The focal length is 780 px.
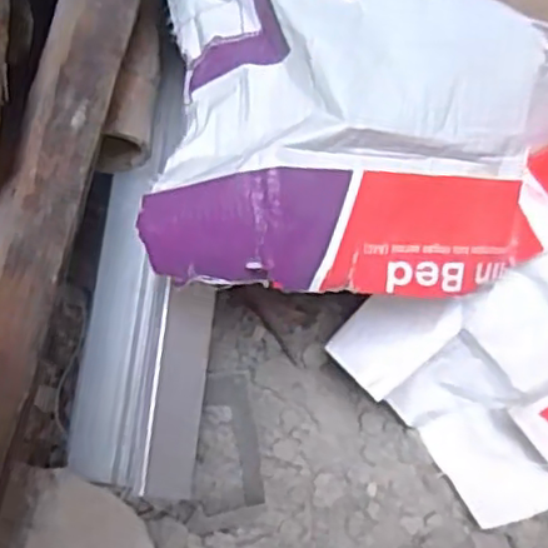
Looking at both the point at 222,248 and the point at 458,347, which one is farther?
the point at 458,347

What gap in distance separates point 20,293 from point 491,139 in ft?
0.71

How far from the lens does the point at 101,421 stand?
0.45 meters

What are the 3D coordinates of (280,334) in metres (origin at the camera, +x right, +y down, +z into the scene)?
(0.003, 0.038, 0.489)

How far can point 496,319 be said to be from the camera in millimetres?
440

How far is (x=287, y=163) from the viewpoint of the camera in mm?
317

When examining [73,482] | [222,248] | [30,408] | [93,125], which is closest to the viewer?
[222,248]

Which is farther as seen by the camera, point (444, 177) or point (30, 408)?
point (30, 408)

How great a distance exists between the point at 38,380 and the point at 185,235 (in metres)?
0.18

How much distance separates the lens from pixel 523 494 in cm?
46.3

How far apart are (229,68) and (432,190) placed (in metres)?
0.11

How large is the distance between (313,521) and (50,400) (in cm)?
17.2

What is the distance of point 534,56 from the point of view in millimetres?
370

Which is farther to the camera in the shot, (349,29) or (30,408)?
(30,408)

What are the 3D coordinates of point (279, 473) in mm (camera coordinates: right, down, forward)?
(3, 122, 476)

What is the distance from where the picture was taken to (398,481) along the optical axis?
475 mm

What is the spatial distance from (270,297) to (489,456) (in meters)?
0.16

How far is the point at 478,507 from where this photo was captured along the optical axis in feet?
1.52

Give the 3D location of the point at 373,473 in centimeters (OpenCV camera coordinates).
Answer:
(5.8, 12.0, 47.1)

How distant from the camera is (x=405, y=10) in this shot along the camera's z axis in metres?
0.35

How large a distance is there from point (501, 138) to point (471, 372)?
0.15 m

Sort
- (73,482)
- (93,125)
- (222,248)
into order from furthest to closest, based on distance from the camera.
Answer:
1. (73,482)
2. (93,125)
3. (222,248)

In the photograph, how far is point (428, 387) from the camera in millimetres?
469
